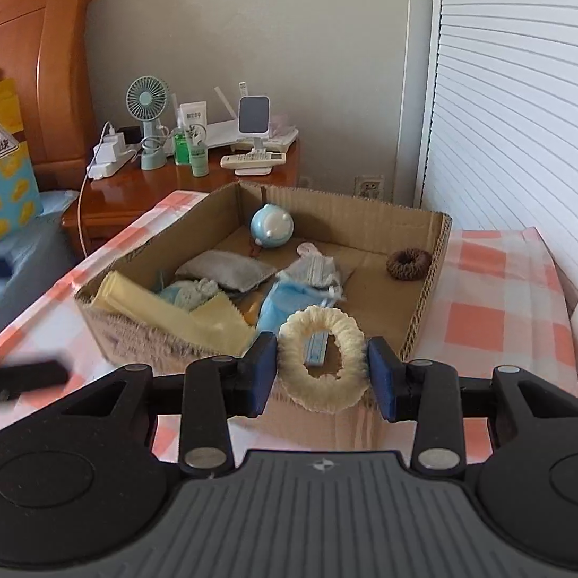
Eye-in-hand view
nearer the camera, the small fan or the yellow cloth	The yellow cloth
camera depth of the cream fluffy scrunchie @ (321, 379)	14 cm
gripper opening for the blue-white ball	5 cm
farther object (the cardboard box | the grey pouch)	The grey pouch
deeper object, the blue-white ball vs the wooden headboard	The wooden headboard
